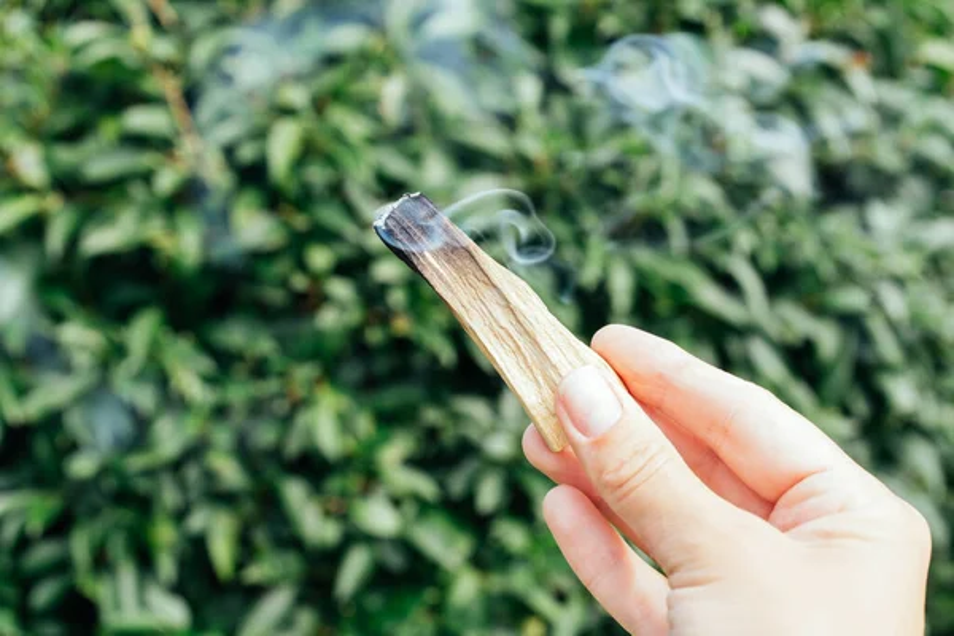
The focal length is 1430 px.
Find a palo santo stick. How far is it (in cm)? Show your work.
Pixel: (492, 309)
Edges: (396, 204), (565, 445)
Size in pixels = √((565 - 396)² + (445 - 204)²) = 294 px
Physical size ≈ 7.4 cm
Depth = focal length · physical size / size in pixels = 1430 · 7.4 / 294 = 36.0 cm
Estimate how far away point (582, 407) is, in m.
0.348
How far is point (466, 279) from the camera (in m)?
0.359
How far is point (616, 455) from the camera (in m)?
0.348
